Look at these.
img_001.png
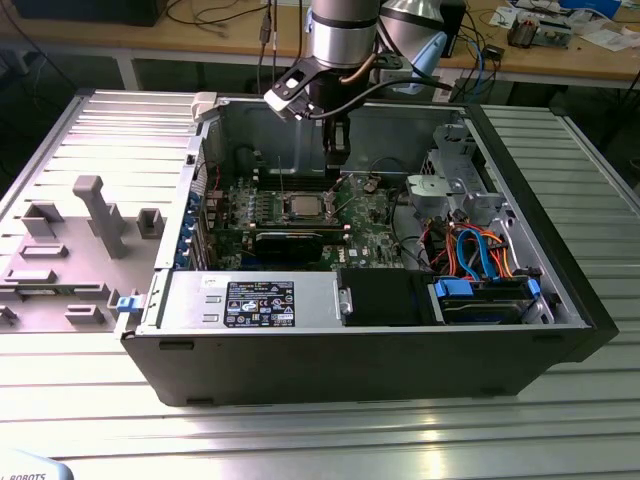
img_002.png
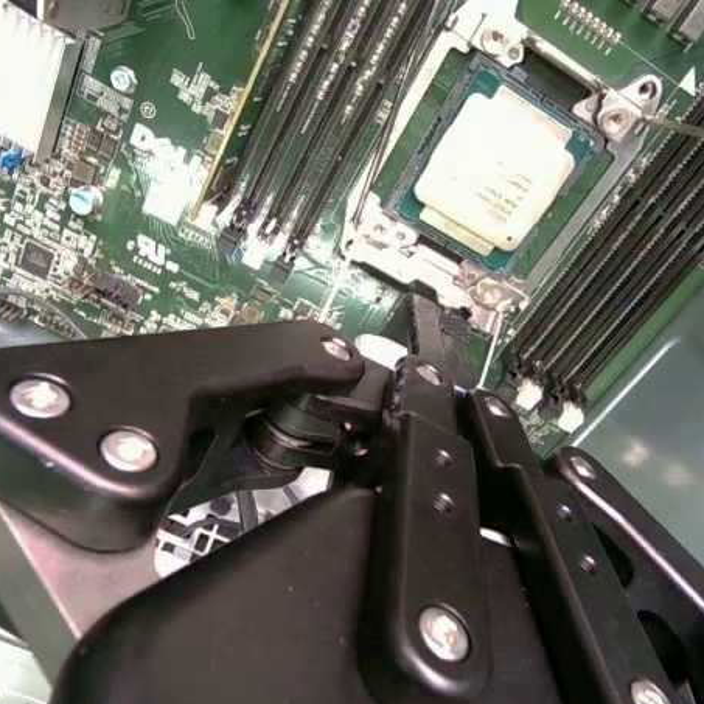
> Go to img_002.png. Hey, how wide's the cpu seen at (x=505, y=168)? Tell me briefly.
4.3 centimetres
